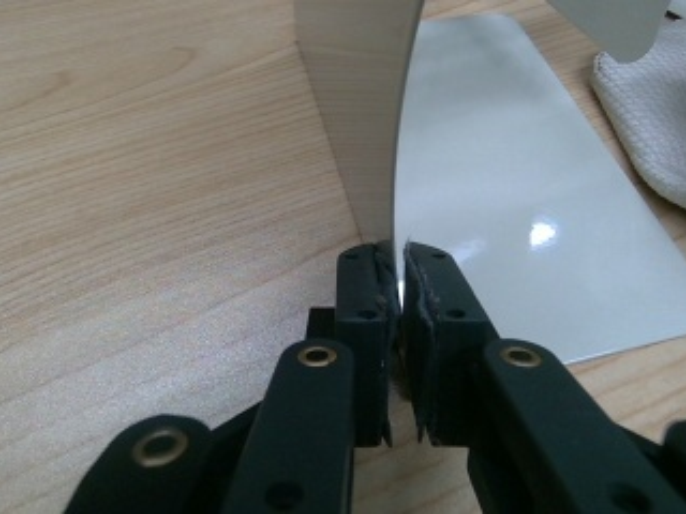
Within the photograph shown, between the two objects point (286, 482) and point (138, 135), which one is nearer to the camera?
point (286, 482)

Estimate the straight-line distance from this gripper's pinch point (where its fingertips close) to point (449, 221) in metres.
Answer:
0.031

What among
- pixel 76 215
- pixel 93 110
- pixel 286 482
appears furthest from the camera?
pixel 93 110

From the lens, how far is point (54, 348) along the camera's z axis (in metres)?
0.107

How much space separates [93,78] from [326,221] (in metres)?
0.097

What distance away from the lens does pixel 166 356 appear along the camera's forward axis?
4.21 inches

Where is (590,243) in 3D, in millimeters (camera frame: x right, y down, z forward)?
(69, -4, 129)

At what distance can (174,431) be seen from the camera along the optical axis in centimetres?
5.4

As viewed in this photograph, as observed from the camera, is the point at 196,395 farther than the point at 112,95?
No

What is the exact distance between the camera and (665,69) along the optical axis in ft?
0.554

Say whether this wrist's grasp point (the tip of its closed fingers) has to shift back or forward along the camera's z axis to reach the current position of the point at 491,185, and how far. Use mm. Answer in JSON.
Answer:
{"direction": "forward", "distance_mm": 24}

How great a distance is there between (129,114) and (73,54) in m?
0.039

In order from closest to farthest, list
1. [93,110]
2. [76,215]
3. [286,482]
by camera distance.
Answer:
[286,482] < [76,215] < [93,110]

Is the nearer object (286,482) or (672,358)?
(286,482)

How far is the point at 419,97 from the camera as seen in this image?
157 millimetres

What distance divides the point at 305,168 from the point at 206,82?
0.166ft

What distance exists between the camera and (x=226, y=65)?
0.161 metres

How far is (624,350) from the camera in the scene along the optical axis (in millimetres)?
112

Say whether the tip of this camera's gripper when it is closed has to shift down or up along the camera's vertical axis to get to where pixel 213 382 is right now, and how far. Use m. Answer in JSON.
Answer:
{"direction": "down", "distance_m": 0.020}

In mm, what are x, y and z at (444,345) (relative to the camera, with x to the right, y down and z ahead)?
(14, 13, 66)

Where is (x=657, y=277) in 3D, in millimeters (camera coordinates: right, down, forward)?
(84, 5, 123)

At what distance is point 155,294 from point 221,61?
9.2 cm

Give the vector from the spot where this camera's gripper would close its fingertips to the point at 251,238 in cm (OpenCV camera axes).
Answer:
(-3.5, -1.2, 1.1)

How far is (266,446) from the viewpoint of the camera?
0.158 feet

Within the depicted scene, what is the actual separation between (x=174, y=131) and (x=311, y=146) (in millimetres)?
43

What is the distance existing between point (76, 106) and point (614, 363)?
0.171 meters

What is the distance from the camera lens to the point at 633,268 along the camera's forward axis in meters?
0.125
